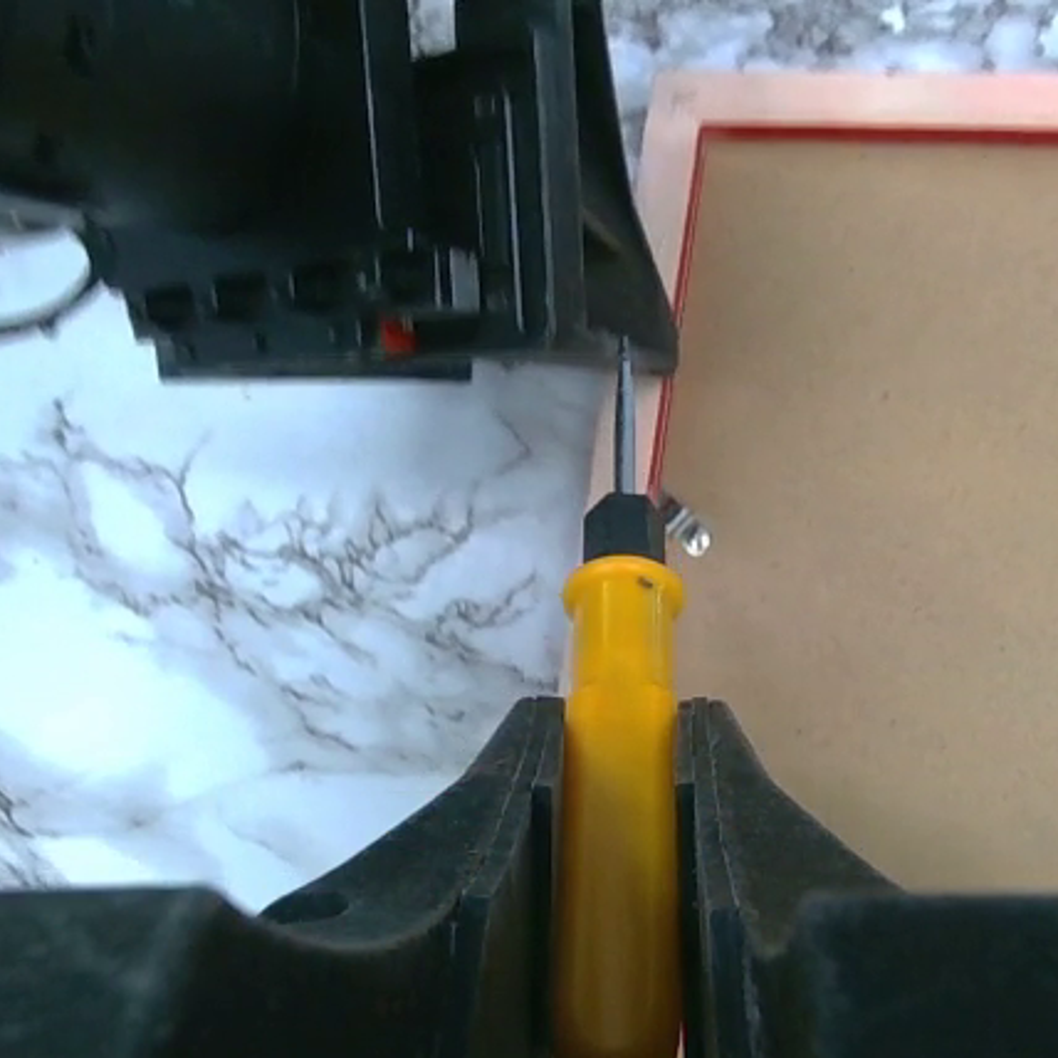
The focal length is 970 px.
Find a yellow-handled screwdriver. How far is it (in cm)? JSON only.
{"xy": [616, 896], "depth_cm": 11.0}
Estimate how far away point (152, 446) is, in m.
0.296
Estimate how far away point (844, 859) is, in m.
0.085
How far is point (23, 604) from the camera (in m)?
0.298
